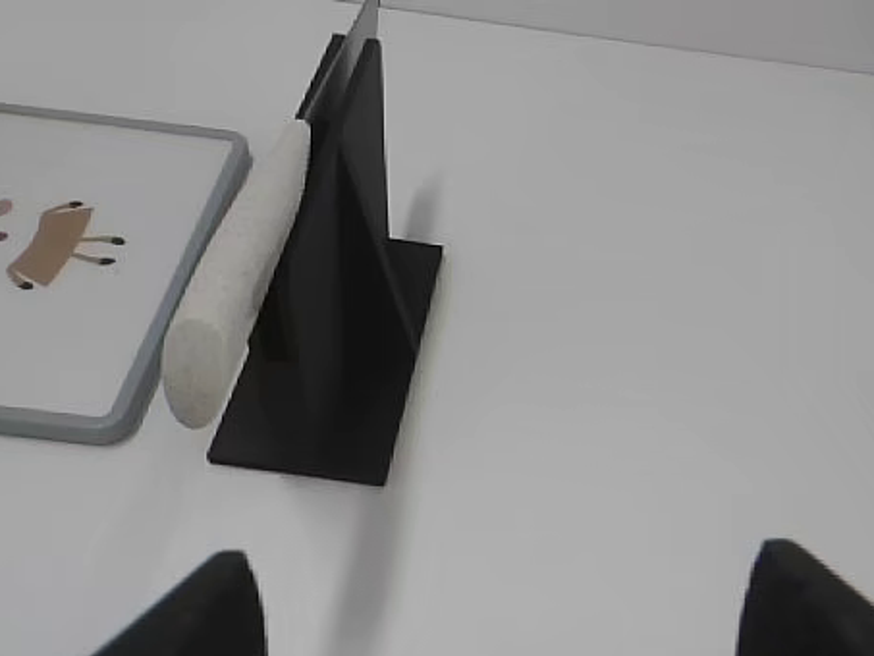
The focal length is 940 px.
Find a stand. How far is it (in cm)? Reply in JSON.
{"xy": [315, 410], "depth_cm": 39.1}
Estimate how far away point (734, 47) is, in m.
0.64
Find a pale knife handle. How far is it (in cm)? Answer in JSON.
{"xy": [217, 313], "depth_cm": 26.4}
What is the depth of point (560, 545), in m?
0.40
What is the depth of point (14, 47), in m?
0.59
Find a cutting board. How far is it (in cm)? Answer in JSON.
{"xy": [45, 271], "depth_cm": 46.7}
